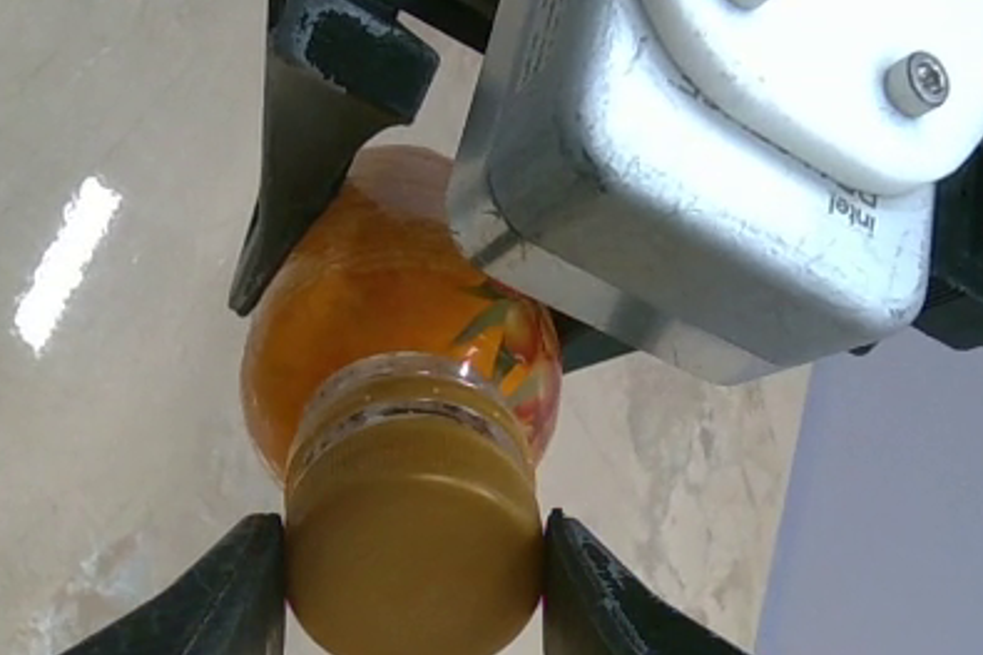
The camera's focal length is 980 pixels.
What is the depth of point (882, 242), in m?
0.088
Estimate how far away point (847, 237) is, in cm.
8.6
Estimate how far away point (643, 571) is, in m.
0.616
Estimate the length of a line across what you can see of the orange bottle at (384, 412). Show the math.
True size: about 5.7 cm
Edge pixels: (245, 412), (556, 412)
Size in pixels = 556 - 245 = 311 px
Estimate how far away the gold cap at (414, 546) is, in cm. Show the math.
True size: about 3.6 cm
Edge pixels: (289, 546), (541, 546)
Size in pixels = 541 - 289 = 252 px
Depth = focal length * true size / size in pixels = 980 * 3.6 / 252 = 14.0 cm
